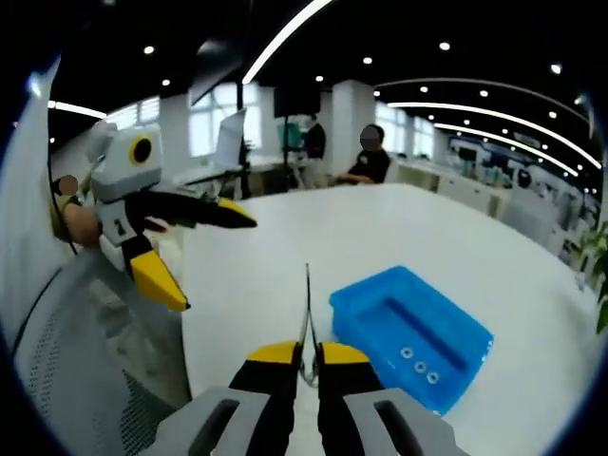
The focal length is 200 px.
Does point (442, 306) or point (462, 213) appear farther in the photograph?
point (462, 213)

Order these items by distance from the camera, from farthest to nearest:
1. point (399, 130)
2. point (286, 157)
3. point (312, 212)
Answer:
1. point (399, 130)
2. point (286, 157)
3. point (312, 212)

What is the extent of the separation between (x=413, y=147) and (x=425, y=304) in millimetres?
5869

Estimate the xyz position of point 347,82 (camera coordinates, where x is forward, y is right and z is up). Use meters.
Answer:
(2.830, 0.757, 3.006)

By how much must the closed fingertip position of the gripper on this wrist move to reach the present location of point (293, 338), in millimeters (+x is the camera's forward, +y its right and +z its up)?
(91, -20, -51)

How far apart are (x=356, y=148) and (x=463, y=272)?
141.20 inches

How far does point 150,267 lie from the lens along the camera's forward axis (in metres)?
0.100

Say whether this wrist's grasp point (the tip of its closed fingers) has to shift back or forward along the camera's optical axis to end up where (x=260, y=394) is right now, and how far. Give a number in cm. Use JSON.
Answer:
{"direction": "back", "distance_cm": 7.5}

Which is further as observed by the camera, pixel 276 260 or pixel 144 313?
pixel 276 260

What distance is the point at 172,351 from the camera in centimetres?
18.0

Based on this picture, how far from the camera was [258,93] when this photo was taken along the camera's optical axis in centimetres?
306.7

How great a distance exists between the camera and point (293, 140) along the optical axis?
66.07 inches

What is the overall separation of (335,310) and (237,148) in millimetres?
703

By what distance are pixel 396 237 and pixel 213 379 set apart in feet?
1.497

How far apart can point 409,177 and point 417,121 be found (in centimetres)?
303.6

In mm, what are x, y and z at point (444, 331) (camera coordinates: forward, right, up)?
(184, 166, -107)

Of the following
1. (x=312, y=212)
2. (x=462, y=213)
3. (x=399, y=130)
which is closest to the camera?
(x=312, y=212)

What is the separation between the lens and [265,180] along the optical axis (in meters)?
2.806

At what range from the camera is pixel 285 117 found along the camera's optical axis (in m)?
1.588

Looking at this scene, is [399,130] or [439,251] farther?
[399,130]

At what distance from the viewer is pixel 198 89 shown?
674mm

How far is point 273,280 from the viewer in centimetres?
31.2

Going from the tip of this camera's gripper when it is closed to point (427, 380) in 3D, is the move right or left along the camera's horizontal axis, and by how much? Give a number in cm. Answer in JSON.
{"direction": "right", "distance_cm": 12.4}

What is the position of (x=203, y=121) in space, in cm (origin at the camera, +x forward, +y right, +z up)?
(280.2, -186.0, 219.5)

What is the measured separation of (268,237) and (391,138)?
517.5 cm

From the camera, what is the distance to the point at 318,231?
0.475 meters

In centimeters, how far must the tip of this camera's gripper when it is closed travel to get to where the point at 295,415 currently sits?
9.8
